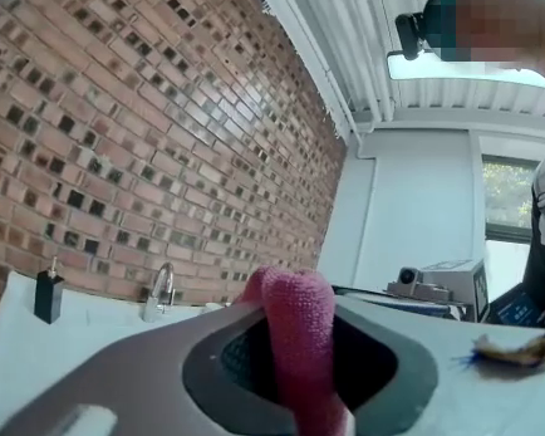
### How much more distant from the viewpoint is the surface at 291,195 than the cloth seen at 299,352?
about 124.3 cm

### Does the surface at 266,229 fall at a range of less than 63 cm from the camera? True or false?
false

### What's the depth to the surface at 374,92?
about 128.2 cm

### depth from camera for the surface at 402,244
about 134.5 cm

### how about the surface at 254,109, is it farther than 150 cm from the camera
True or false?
false

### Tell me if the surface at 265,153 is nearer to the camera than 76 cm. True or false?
false

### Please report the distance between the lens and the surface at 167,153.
about 69.7 cm

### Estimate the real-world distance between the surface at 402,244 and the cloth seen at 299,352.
about 166.7 cm

